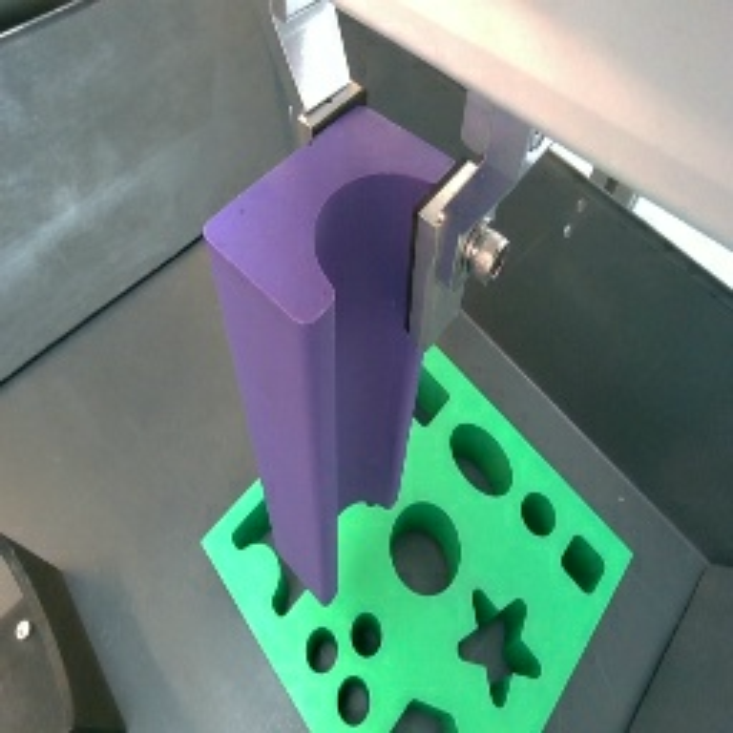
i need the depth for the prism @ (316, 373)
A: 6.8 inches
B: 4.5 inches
B
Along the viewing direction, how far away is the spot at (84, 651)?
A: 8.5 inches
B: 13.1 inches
B
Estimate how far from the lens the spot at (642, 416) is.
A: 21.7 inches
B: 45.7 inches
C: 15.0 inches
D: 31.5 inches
C
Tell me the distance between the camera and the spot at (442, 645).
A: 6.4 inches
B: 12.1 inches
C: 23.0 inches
B
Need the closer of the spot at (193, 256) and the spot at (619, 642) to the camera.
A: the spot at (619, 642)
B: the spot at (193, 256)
A
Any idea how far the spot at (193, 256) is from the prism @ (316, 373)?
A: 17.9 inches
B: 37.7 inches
A
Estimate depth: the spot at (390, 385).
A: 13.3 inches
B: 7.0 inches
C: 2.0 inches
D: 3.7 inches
B
